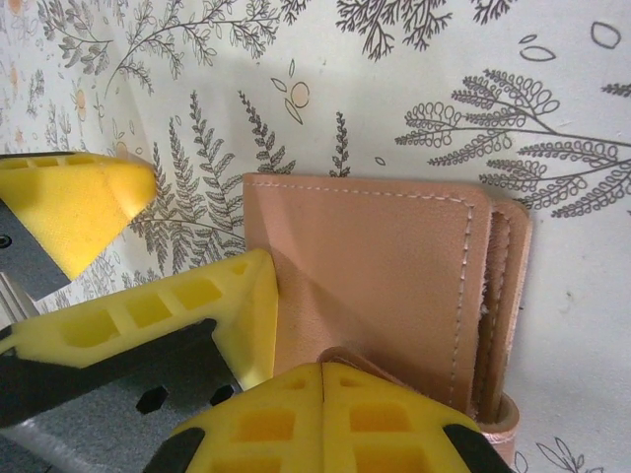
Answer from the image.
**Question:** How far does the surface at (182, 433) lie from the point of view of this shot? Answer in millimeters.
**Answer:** 62 mm

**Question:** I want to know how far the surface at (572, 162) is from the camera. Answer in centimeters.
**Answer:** 7.1 cm

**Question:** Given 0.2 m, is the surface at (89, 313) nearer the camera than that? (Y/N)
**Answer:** Y

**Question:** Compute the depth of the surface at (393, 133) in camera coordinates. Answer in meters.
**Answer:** 0.094 m

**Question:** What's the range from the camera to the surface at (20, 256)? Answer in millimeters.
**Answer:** 158 mm

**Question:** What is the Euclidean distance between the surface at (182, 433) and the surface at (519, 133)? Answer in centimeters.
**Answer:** 8.3 cm

